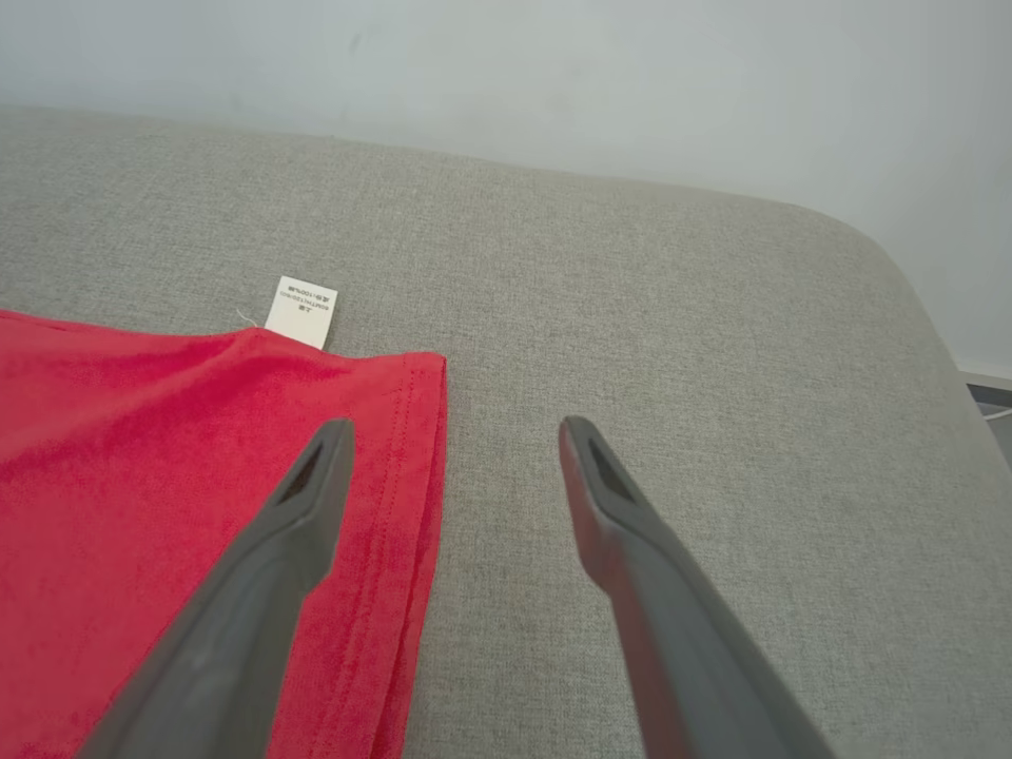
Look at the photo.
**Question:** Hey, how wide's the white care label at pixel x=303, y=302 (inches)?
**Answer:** I'd say 1.0 in.

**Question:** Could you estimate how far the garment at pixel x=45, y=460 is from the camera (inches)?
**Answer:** Maybe 7.2 in.

